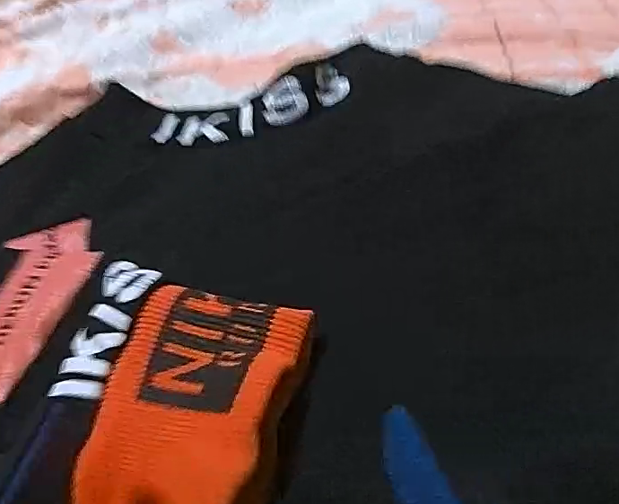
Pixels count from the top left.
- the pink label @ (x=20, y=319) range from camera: 176 millimeters
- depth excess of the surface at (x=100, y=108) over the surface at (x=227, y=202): 51 millimeters
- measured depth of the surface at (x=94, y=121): 256 millimeters
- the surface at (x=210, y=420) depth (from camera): 139 millimeters
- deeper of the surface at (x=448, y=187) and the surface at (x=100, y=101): the surface at (x=100, y=101)
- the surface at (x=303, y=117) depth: 233 millimeters
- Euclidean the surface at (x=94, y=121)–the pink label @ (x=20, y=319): 121 millimeters
